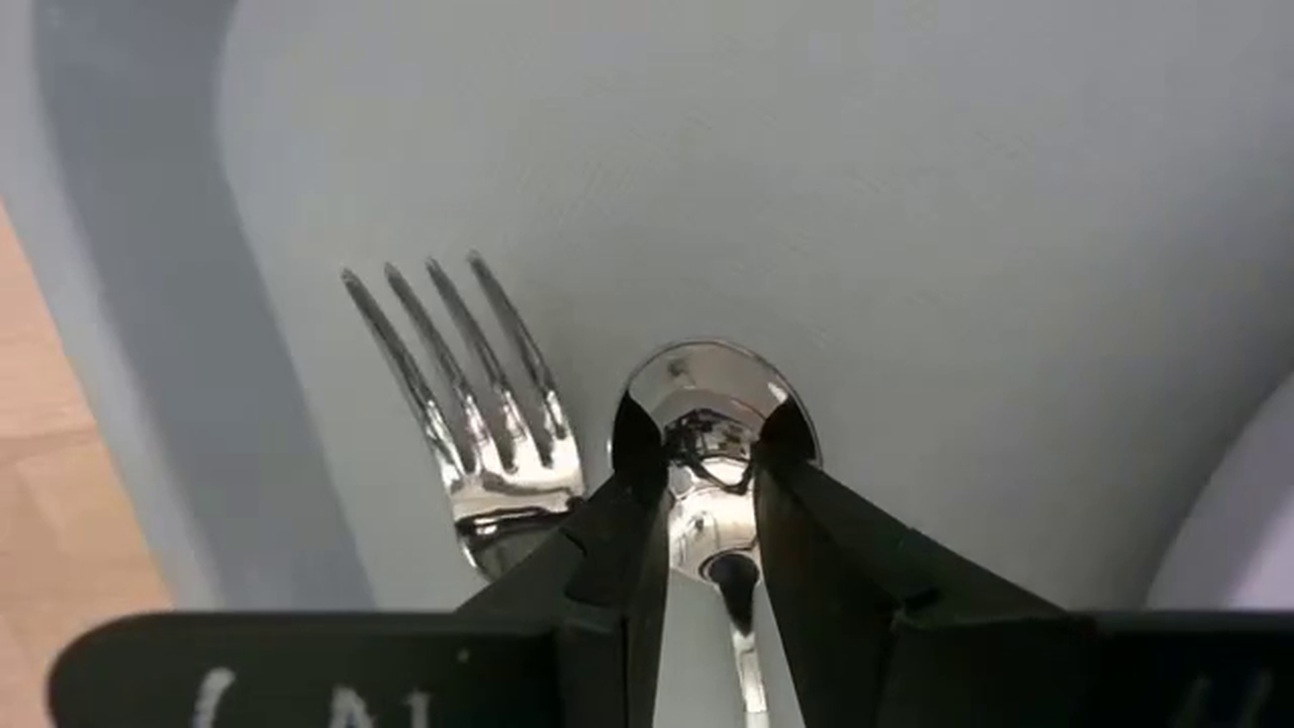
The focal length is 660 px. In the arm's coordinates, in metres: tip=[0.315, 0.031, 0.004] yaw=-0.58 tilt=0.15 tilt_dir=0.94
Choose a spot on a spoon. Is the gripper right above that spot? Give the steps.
Spoon: pixel (706, 449)
Going straight down, the gripper lands at: (708, 470)
Offset right in the picture ≈ 0.000 m
Offset up in the picture ≈ 0.004 m
Picture right, in the arm's axes = (cos(yaw), sin(yaw)) = (cos(-0.58), sin(-0.58)) = (0.836, -0.548)
Picture up, in the arm's axes = (-sin(yaw), cos(yaw)) = (0.548, 0.836)
Move = offset right × picture right + offset up × picture up = 0.000 × (0.836, -0.548) + 0.004 × (0.548, 0.836) = (0.002, 0.003) m
Goal = tip + move = (0.315, 0.031) + (0.002, 0.003) = (0.317, 0.034) m
Length of the move = √(0.002² + 0.003²) = 0.004 m
Lined up (within 0.02 m)? 0.004 < 0.02, so yes
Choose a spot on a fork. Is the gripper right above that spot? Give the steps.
Fork: pixel (470, 397)
Going straight down, the gripper lands at: (708, 470)
Offset right in the picture ≈ -0.042 m
Offset up in the picture ≈ 0.013 m
Picture right, in the arm's axes = (cos(yaw), sin(yaw)) = (cos(-0.58), sin(-0.58)) = (0.836, -0.548)
Picture up, in the arm's axes = (-sin(yaw), cos(yaw)) = (0.548, 0.836)
Move = offset right × picture right + offset up × picture up = -0.042 × (0.836, -0.548) + 0.013 × (0.548, 0.836) = (-0.028, 0.034) m
Goal = tip + move = (0.315, 0.031) + (-0.028, 0.034) = (0.287, 0.065) m
Length of the move = √((-0.028)² + 0.034²) = 0.044 m
Lined up (within 0.02 m)? 0.044 ≥ 0.02, so no
